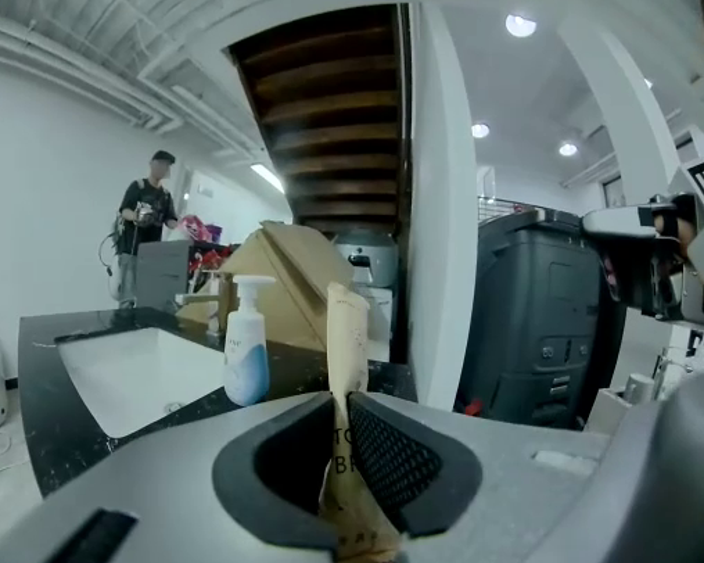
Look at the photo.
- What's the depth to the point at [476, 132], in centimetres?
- 471.3 centimetres.
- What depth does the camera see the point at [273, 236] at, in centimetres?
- 44.6 centimetres.
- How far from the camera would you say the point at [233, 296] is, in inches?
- 21.0 inches.
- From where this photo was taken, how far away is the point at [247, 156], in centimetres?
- 254.6 centimetres.
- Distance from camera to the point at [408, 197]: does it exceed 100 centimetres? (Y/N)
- Y.
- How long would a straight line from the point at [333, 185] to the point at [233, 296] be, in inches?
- 77.9 inches.
